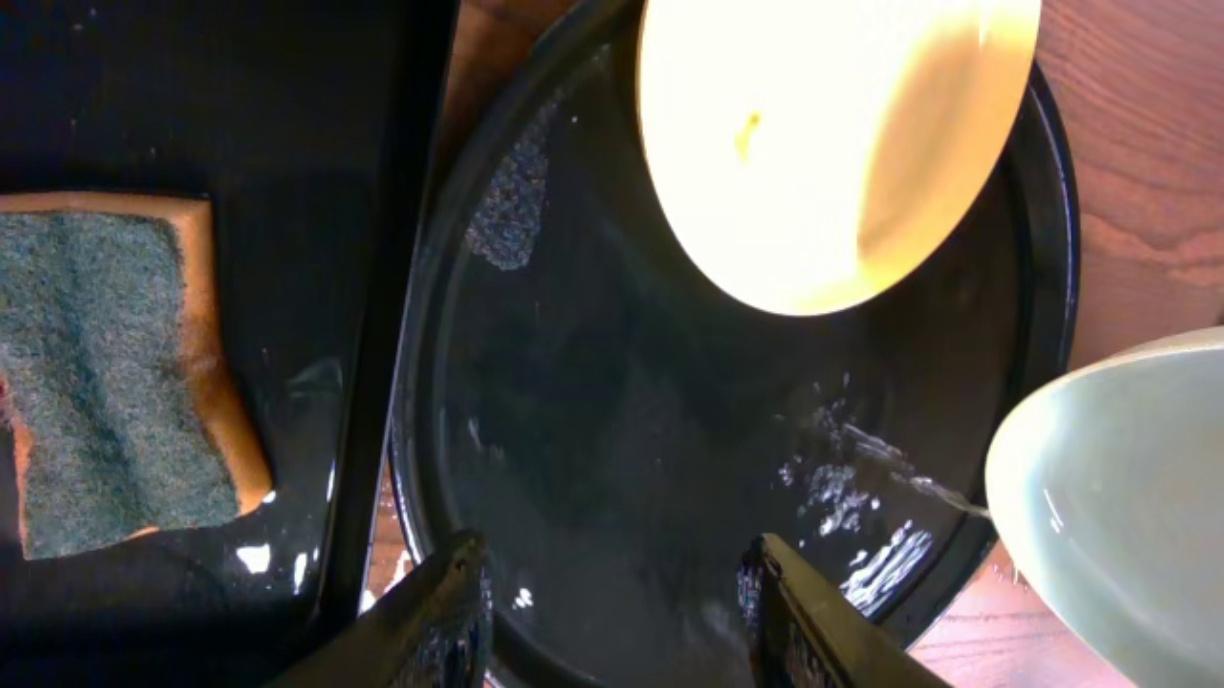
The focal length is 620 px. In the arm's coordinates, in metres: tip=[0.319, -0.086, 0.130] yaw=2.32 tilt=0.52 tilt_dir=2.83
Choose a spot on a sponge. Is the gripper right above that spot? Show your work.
Sponge: at (138, 459)
Spot straight below the gripper: (439, 370)
Gap right in the image ≈ -0.082 m
Gap up in the image ≈ -0.010 m
Image right, in the arm's axes = (cos(yaw), sin(yaw)) = (cos(2.32), sin(2.32)) = (-0.681, 0.732)
Image up, in the arm's axes = (-sin(yaw), cos(yaw)) = (-0.732, -0.681)
Move = gap right · image right + gap up · image up = -0.082 · (-0.681, 0.732) + (-0.010) · (-0.732, -0.681) = (0.063, -0.053) m
Goal = tip + move = (0.319, -0.086) + (0.063, -0.053) = (0.382, -0.139) m
Distance to move = √(0.063² + (-0.053)²) = 0.082 m
Lined up (within 0.02 m)? 0.082 ≥ 0.02, so no
